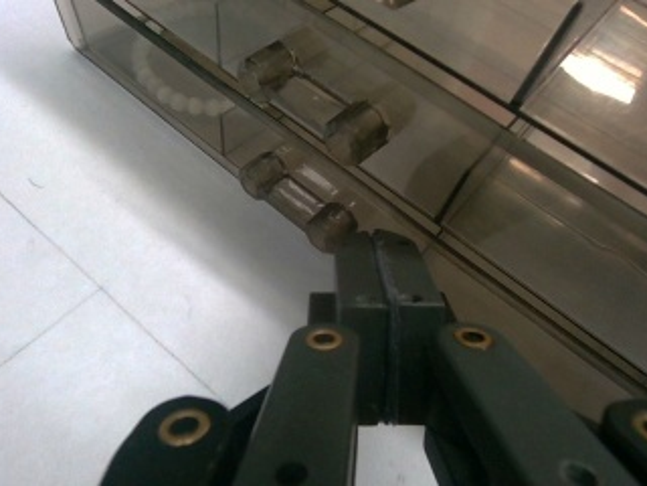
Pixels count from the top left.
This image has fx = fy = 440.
Q1. Of the two, the spot at pixel (546, 71) and the spot at pixel (43, 436), which is closest to the camera?
A1. the spot at pixel (546, 71)

Q2. Please identify which of the spot at pixel (275, 298) and the spot at pixel (407, 41) is nearest the camera.
A2. the spot at pixel (407, 41)

Q3. depth of the spot at pixel (79, 86)
(in inches)
A3. 6.3 inches

